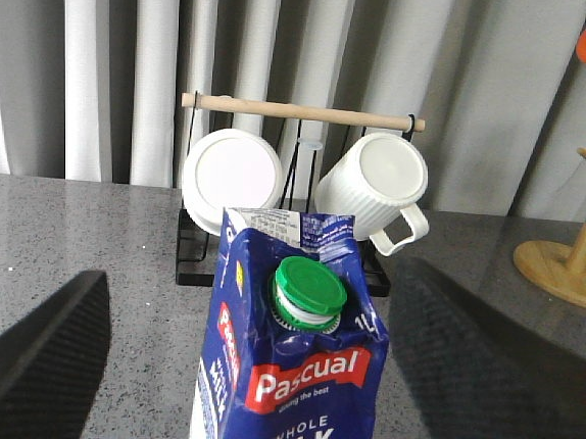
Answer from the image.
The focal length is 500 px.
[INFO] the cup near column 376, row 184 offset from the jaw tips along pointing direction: 318 mm
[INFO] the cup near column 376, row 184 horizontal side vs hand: right
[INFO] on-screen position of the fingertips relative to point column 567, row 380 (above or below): above
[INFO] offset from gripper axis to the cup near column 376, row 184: right: 109 mm; down: 94 mm
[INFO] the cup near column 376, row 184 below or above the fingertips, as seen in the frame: above
